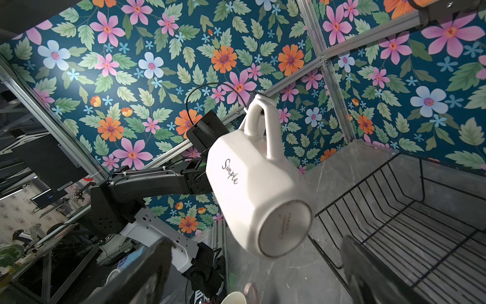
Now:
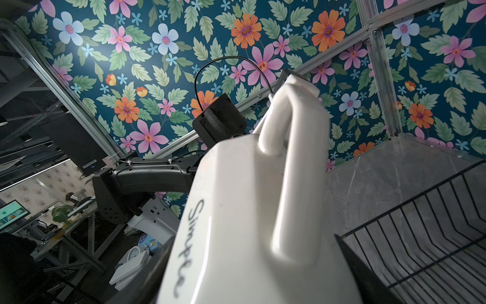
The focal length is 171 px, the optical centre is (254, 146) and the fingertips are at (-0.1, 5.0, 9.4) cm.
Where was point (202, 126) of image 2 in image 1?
[195, 135]
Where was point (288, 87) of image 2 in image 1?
[257, 100]
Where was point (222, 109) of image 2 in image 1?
[211, 121]
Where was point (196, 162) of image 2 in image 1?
[187, 166]
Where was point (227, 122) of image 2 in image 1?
[216, 131]
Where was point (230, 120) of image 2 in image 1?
[218, 130]
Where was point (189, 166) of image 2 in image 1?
[182, 169]
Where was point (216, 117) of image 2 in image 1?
[207, 126]
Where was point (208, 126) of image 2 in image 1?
[200, 134]
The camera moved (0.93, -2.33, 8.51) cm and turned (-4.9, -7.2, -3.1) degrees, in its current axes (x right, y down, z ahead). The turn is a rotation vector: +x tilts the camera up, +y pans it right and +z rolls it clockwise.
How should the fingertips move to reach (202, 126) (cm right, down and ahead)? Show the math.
Match in image 1: (195, 135)
Lens distortion: small
Without the rotation = (195, 135) rotated by (4.9, 7.2, 3.1) degrees = (219, 118)
Parallax in x = 219 − 202 = 17 px
Pixels from centre = 219 − 254 = -35 px
Depth = (focal length × move right − pixels from centre × move ahead) ÷ parallax = (171 × 0.93 − (-35) × 8.51) ÷ 17 = (159.03 − (-297.85)) ÷ 17 = 456.88 ÷ 17 = 26.9 cm
Right of the camera ≈ -8.1 cm
Down from the camera ≈ -3.0 cm
Offset = (right, down, depth) − fingertips = (-8.1, -3.0, 26.9) − (-0.1, 5.0, 9.4) = (-8.0, -8.0, 17.5) cm
Between the fingers? no
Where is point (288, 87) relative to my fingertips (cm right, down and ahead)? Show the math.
Match in image 1: (257, 100)
Lens distortion: small
Without the rotation = (257, 100) rotated by (4.9, 7.2, 3.1) degrees = (282, 84)
Parallax in x = 282 − 288 = -6 px, too small to triangulate
Depth by eye ≈ 7.9 cm
Right of the camera = (x − centre x) × depth ÷ focal length = (288 − 254) × 7.9 ÷ 171 = 1.6 cm
Down from the camera = (y − centre y) × depth ÷ focal length = (87 − 146) × 7.9 ÷ 171 = -2.7 cm
Offset = (right, down, depth) − fingertips = (1.6, -2.7, 7.9) − (-0.1, 5.0, 9.4) = (1.7, -7.7, -1.5) cm
Between the fingers? no
